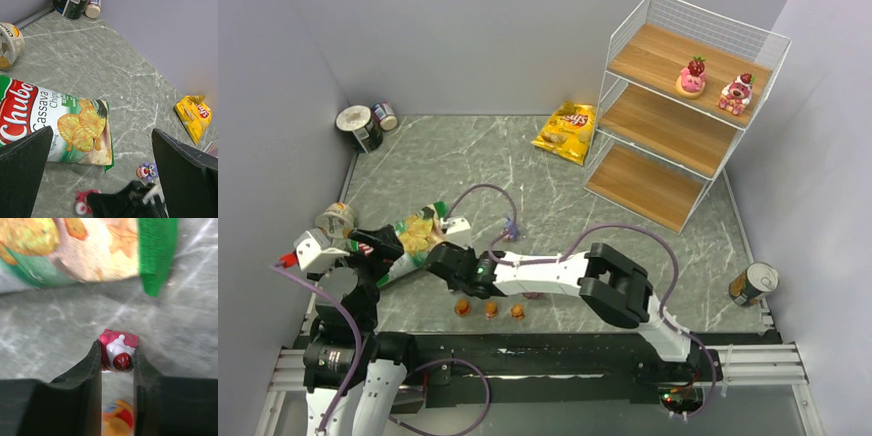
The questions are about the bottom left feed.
(1) Say whether the pink strawberry toy at (x=118, y=341) sits closer to the lens than point (x=111, y=382) does.
1. Yes 2. No
Solution: 2.
(2) depth from camera for point (x=144, y=258)
1. 19 cm 2. 6 cm 3. 11 cm
Solution: 3.
(3) Give the depth of point (x=176, y=341) relative to the camera.
1. 25 cm 2. 36 cm 3. 12 cm 4. 17 cm
Solution: 4.
